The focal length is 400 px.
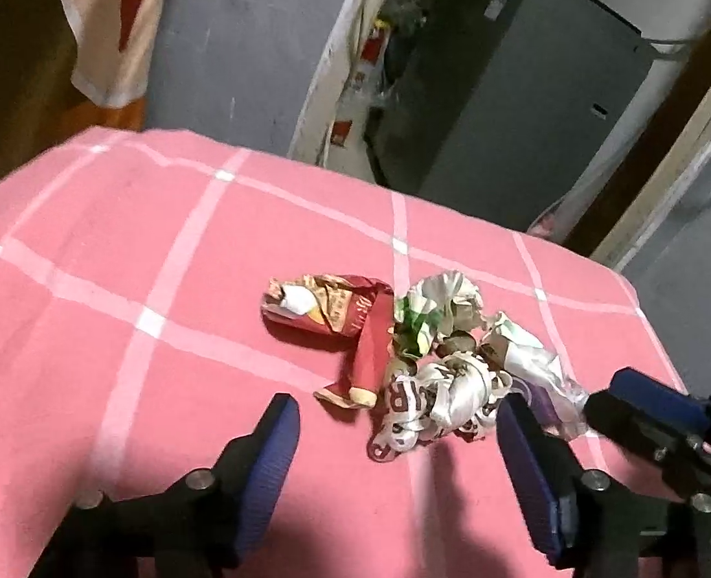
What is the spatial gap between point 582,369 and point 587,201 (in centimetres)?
98.2

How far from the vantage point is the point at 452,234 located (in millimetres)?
261

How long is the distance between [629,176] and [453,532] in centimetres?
91.2

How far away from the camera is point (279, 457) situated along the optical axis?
9.8 cm

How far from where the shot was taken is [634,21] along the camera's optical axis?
83.5 cm

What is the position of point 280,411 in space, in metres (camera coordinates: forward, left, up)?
(0.107, 0.022, -0.034)

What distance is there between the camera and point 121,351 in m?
0.113

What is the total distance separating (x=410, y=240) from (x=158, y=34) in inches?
17.57

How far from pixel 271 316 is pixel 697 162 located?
901 millimetres

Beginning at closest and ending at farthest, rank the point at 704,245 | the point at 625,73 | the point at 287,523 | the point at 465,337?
the point at 287,523 → the point at 465,337 → the point at 704,245 → the point at 625,73

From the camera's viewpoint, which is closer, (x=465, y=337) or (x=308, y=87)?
(x=465, y=337)

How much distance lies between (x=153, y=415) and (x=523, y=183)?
1.135 metres

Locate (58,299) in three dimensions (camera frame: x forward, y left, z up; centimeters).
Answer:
(10.8, 10.2, -0.3)

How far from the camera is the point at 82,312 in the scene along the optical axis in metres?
0.112

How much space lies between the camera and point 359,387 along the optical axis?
12.9cm

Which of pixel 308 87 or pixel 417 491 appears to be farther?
pixel 308 87

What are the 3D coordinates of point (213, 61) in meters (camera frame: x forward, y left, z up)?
(0.436, 0.193, 0.297)

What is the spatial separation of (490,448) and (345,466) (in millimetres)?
65

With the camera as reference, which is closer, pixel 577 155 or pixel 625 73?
pixel 625 73

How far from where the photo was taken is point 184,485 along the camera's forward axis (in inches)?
2.94

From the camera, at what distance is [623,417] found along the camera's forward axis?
0.122 meters

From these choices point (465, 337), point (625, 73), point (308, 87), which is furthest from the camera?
point (625, 73)

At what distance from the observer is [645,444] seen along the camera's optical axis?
4.32 inches
